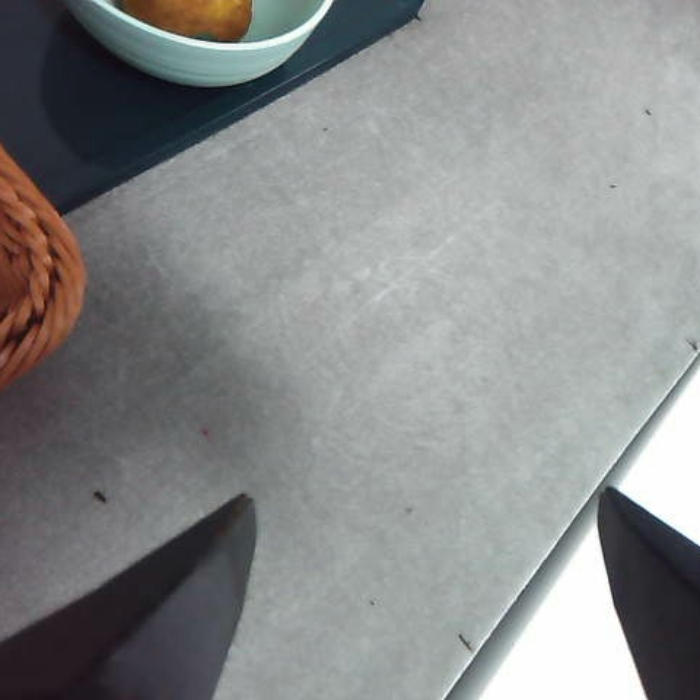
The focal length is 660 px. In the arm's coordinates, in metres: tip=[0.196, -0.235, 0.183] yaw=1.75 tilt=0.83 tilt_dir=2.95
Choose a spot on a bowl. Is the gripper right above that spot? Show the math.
Bowl: pixel (171, 57)
Spot straight below the gripper: (282, 575)
Error right in the picture ≈ -0.069 m
Error up in the picture ≈ 0.187 m
Picture right, in the arm's axes = (cos(yaw), sin(yaw)) = (cos(1.75), sin(1.75)) = (-0.178, 0.984)
Picture up, in the arm's axes = (-sin(yaw), cos(yaw)) = (-0.984, -0.178)
Move = error right × picture right + error up × picture up = -0.069 × (-0.178, 0.984) + 0.187 × (-0.984, -0.178) = (-0.172, -0.101) m
Goal = tip + move = (0.196, -0.235) + (-0.172, -0.101) = (0.024, -0.336) m
Length of the move = √((-0.172)² + (-0.101)²) = 0.199 m
Lined up (within 0.02 m)? 0.199 ≥ 0.02, so no
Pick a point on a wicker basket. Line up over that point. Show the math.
Wicker basket: pixel (18, 269)
Spot straight below the gripper: (282, 575)
Error right in the picture ≈ -0.098 m
Error up in the picture ≈ 0.082 m
Picture right, in the arm's axes = (cos(yaw), sin(yaw)) = (cos(1.75), sin(1.75)) = (-0.178, 0.984)
Picture up, in the arm's axes = (-sin(yaw), cos(yaw)) = (-0.984, -0.178)
Move = error right × picture right + error up × picture up = -0.098 × (-0.178, 0.984) + 0.082 × (-0.984, -0.178) = (-0.063, -0.111) m
Goal = tip + move = (0.196, -0.235) + (-0.063, -0.111) = (0.133, -0.346) m
Length of the move = √((-0.063)² + (-0.111)²) = 0.128 m
Lined up before the move (within 0.02 m)? 0.128 ≥ 0.02, so no
